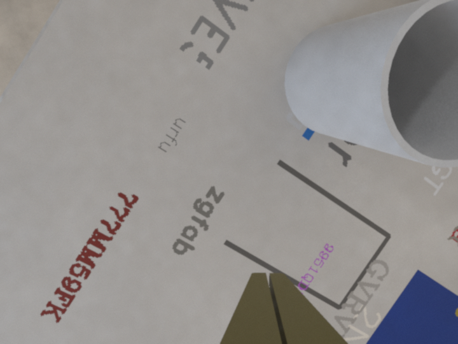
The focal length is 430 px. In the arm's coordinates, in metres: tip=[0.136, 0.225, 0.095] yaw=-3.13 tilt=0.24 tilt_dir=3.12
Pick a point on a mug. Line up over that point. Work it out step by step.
Mug: at (357, 80)
Where the gripper would land: (200, 179)
Offset right in the picture ~ 0.052 m
Offset up in the picture ~ 0.059 m
Picture right, in the arm's axes = (cos(yaw), sin(yaw)) = (cos(-3.13), sin(-3.13)) = (-1.000, -0.012)
Picture up, in the arm's axes = (-sin(yaw), cos(yaw)) = (0.012, -1.000)
Move = offset right * picture right + offset up * picture up = 0.052 * (-1.000, -0.012) + 0.059 * (0.012, -1.000) = (-0.051, -0.060) m
New position = tip + move = (0.136, 0.225) + (-0.051, -0.060) = (0.085, 0.165) m
Distance to move = sqrt((-0.051)**2 + (-0.060)**2) = 0.079 m
Lined up before moving (within 0.02 m)? 0.079 >= 0.02, so no
